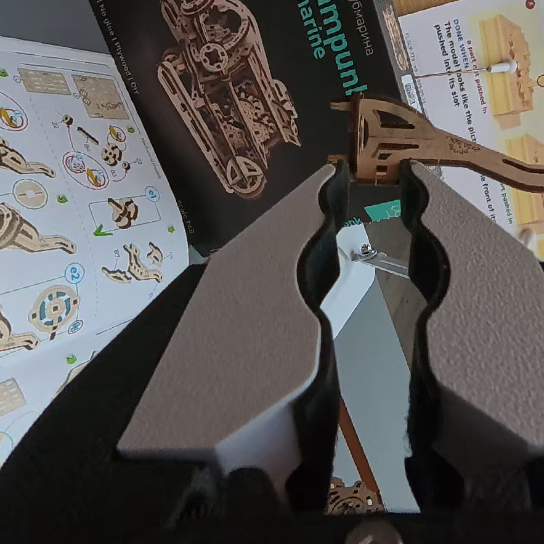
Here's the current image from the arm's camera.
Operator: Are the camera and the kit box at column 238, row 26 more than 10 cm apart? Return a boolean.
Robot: True
